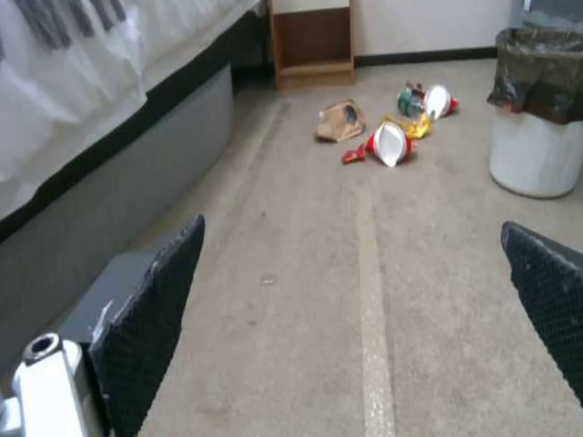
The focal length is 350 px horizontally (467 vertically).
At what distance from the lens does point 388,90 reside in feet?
5.19

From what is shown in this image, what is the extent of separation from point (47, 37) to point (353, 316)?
0.57 metres

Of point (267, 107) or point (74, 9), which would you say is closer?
point (74, 9)

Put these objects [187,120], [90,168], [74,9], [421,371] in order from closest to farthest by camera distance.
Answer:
[421,371]
[74,9]
[90,168]
[187,120]

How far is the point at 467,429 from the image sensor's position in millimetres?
435

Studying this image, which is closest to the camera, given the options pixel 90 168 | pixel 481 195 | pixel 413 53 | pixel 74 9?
pixel 74 9

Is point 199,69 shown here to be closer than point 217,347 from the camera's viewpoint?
No

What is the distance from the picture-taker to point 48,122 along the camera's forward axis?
52.0 centimetres

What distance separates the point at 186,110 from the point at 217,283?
0.47m

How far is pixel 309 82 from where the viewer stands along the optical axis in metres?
1.75

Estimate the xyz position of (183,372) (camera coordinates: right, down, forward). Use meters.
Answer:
(-0.167, 0.180, 0.553)

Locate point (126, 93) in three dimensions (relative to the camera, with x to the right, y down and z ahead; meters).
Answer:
(-0.314, -0.179, 0.685)

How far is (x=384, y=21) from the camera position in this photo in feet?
6.12

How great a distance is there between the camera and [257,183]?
1015 millimetres

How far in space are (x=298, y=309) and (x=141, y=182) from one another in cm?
46.8

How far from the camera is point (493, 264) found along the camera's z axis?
0.66 metres

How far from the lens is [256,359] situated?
1.831ft

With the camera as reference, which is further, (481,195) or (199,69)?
(199,69)

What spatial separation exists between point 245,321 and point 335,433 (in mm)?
230

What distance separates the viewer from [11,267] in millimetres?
571

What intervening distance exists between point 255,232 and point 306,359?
331mm

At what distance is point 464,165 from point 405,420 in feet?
2.28

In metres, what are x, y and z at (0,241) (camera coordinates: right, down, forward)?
(-0.413, 0.025, 0.516)
